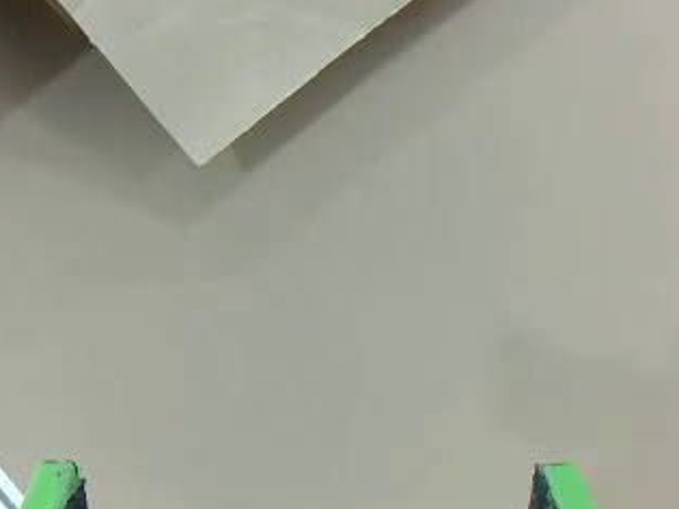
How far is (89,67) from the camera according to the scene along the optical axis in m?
0.398

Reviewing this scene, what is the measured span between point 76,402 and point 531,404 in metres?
0.237

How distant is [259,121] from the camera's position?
395 mm

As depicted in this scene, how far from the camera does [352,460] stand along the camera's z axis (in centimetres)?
38.6

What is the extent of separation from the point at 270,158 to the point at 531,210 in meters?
0.136

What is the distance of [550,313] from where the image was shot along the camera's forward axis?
390 mm

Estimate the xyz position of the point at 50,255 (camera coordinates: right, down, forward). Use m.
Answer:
(-0.152, 0.000, 0.393)

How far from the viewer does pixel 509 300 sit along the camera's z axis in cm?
39.0

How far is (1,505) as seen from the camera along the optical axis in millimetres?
531

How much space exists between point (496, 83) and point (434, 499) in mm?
218

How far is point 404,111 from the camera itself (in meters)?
0.395

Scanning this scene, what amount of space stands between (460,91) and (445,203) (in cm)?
6.0

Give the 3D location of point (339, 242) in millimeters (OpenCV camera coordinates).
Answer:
(0, -6, 392)

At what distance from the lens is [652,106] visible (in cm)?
39.6

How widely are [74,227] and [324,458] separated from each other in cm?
17.7

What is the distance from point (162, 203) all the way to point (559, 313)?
212mm

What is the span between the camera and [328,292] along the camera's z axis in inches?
15.39

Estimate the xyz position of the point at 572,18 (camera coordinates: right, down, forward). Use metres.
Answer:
(0.126, -0.129, 0.398)
